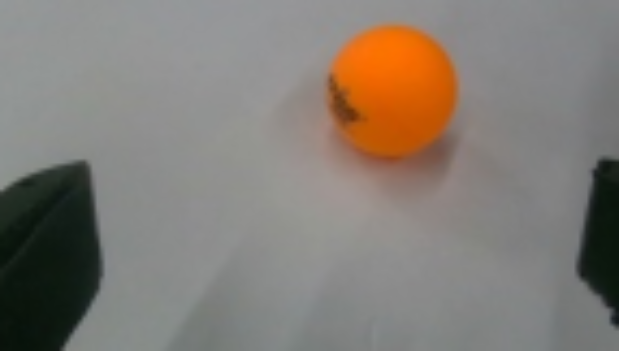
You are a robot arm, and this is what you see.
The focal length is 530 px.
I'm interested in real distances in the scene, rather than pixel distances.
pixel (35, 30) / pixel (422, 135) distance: 156 millimetres.
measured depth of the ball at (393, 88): 150 millimetres.
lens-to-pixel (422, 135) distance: 158 millimetres.
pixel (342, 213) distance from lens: 161 millimetres.
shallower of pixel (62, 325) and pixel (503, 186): Pixel (62, 325).
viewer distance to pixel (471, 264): 154 millimetres.
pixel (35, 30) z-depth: 203 millimetres.
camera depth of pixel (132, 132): 173 millimetres.
